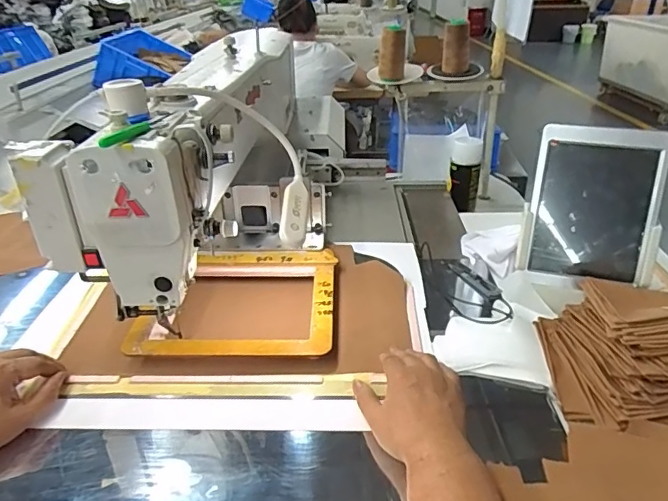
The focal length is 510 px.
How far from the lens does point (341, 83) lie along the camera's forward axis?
7.041 feet

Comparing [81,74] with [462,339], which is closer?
[462,339]

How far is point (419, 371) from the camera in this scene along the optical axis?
1.621 feet

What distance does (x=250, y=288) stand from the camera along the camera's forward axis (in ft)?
2.28

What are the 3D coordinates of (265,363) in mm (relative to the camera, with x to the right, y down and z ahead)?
(-76, 125, 562)

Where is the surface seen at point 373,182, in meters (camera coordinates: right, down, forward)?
(0.076, -0.132, 0.989)

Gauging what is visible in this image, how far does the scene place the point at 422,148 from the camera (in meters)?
1.20

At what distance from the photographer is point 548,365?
56.4 cm

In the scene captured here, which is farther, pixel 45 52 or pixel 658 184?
pixel 45 52

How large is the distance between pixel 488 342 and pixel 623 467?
0.18m

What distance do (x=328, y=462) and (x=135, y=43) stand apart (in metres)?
2.48

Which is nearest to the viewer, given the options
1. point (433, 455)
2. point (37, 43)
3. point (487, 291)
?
point (433, 455)

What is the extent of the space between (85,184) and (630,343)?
53.1 cm

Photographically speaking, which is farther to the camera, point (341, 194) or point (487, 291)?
point (341, 194)

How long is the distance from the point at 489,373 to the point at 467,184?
57.8 cm

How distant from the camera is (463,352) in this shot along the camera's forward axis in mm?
580

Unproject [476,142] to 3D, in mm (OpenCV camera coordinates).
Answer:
(296, -224, 1053)

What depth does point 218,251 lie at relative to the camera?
2.403 feet

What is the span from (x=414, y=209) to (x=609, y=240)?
403mm

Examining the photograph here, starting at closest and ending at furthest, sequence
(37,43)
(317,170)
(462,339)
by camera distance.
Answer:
(462,339), (317,170), (37,43)

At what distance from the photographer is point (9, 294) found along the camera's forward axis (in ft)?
2.23

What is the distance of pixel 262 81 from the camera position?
0.84 meters

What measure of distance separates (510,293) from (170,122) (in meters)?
0.47
